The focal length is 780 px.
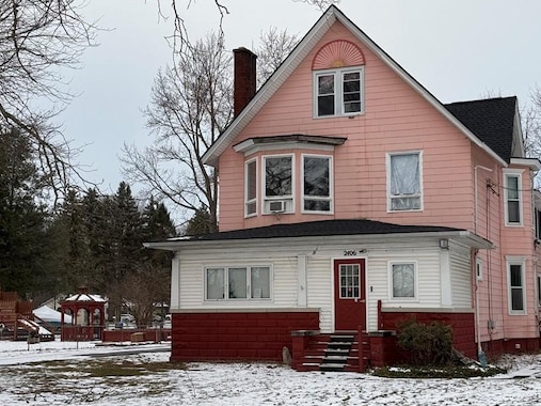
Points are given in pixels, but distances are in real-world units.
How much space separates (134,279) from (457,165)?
35834mm

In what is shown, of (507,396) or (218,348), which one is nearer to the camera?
(507,396)

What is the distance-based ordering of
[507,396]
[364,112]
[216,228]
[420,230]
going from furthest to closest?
[216,228], [364,112], [420,230], [507,396]

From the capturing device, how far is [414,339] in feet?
62.2

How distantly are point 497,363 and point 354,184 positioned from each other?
651 centimetres

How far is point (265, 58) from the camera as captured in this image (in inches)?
1573

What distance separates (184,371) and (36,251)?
35.2m

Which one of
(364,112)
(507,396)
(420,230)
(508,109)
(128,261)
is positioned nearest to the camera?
(507,396)

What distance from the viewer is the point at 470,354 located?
21686mm

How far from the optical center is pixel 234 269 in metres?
22.2

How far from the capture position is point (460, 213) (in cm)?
2210

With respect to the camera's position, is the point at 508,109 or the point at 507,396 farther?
the point at 508,109

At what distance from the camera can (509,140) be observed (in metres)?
26.5

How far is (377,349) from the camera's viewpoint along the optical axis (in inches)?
758

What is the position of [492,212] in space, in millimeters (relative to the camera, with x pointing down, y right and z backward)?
(297, 7298, -25597)

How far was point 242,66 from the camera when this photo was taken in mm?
26779

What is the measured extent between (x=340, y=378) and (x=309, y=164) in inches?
307

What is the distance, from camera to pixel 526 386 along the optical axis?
50.3 ft

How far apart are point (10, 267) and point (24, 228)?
3185 millimetres

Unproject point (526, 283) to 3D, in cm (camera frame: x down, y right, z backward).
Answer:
(277, 881, -2682)

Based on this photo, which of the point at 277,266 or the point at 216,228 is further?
the point at 216,228

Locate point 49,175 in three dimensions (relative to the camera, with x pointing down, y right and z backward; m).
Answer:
(-0.35, -2.83, -9.95)

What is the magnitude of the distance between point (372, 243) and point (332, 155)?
150 inches
